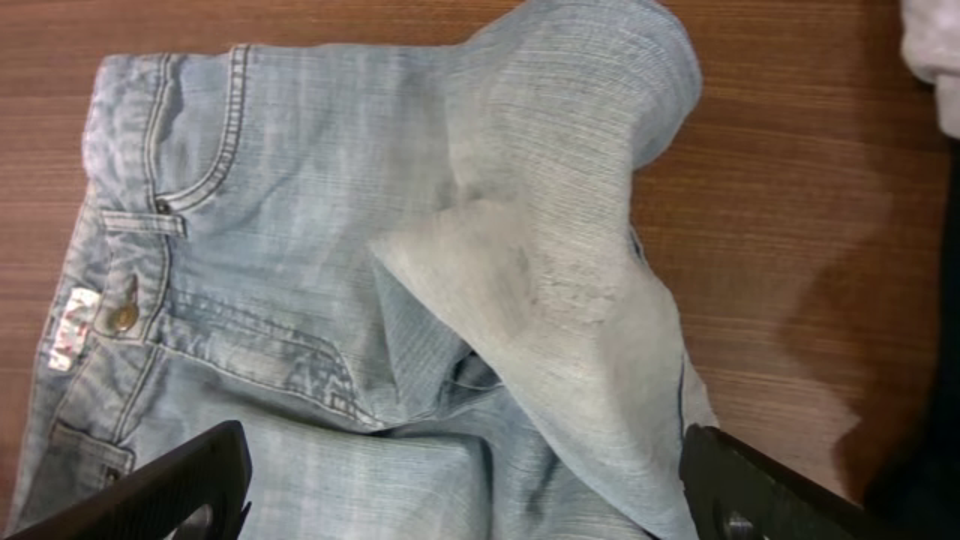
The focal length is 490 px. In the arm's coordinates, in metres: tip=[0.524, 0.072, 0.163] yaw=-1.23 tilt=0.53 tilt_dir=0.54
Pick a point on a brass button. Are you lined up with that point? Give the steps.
Brass button: pixel (125, 315)
Going straight down, the gripper lands at: (513, 362)
Gap right in the image ≈ -0.234 m
Gap up in the image ≈ 0.022 m
Image right, in the arm's axes = (cos(yaw), sin(yaw)) = (cos(-1.23), sin(-1.23)) = (0.334, -0.942)
Image up, in the arm's axes = (-sin(yaw), cos(yaw)) = (0.942, 0.334)
Move = gap right × image right + gap up × image up = -0.234 × (0.334, -0.942) + 0.022 × (0.942, 0.334) = (-0.057, 0.228) m
Goal = tip + move = (0.524, 0.072) + (-0.057, 0.228) = (0.467, 0.300) m
Length of the move = √((-0.057)² + 0.228²) = 0.235 m
Lined up (within 0.02 m)? 0.235 ≥ 0.02, so no
